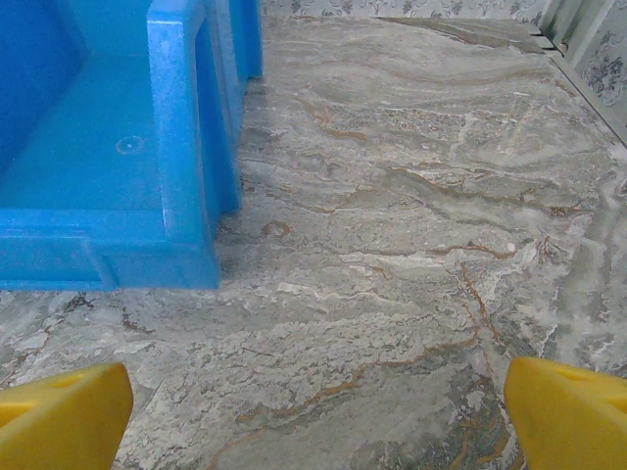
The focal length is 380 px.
Q: How far does the camera sit from point (153, 45)?
A: Its depth is about 10.8 cm.
Q: How far is point (457, 297) from me, looking through this camera?
A: It's about 18.1 cm away.
Q: Distance of point (386, 389) relative to point (369, 181)?
A: About 12.0 cm apart.
